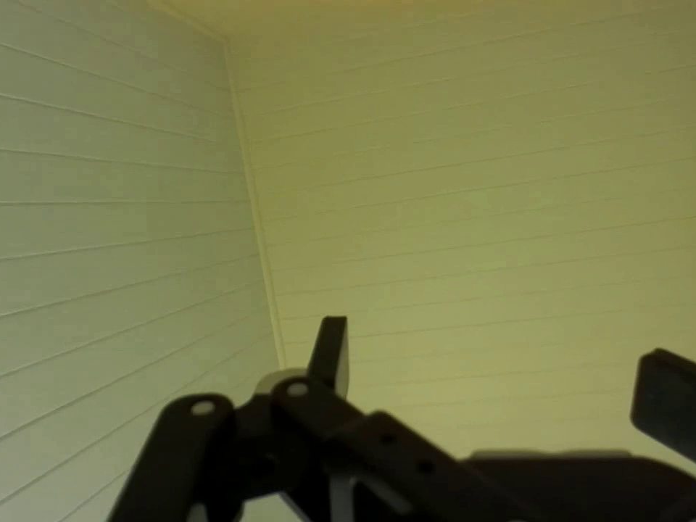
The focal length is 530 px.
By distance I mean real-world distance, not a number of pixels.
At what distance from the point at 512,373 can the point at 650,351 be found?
151.5 cm

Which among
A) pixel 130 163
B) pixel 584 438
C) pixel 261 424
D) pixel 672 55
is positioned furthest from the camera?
pixel 584 438

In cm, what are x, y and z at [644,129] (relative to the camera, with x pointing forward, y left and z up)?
(139.9, -81.3, 36.2)

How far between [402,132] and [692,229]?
2.816 ft

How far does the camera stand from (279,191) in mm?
1684

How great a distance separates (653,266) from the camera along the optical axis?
1.429 metres

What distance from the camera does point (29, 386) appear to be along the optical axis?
882 millimetres

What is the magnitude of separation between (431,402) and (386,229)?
1.826 feet

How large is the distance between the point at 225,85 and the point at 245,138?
0.536 ft

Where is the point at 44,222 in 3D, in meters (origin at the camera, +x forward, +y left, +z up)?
(0.957, 0.514, 0.065)

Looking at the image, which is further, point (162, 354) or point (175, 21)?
point (175, 21)

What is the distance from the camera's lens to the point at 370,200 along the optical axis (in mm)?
1621

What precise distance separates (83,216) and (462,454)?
123.7 cm

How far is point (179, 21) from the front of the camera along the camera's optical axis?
144.4 centimetres

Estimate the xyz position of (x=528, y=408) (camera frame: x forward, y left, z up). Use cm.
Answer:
(156.2, -54.4, -44.7)

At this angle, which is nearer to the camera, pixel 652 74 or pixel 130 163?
pixel 130 163

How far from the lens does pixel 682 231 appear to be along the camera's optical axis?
4.589 feet

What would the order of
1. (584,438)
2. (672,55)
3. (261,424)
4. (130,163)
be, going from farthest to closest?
(584,438)
(672,55)
(130,163)
(261,424)

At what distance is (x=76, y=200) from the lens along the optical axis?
1.032 meters

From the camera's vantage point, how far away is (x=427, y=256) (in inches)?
62.89

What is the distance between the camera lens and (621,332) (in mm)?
1471

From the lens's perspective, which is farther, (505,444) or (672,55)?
(505,444)

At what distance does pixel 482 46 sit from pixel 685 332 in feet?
3.248
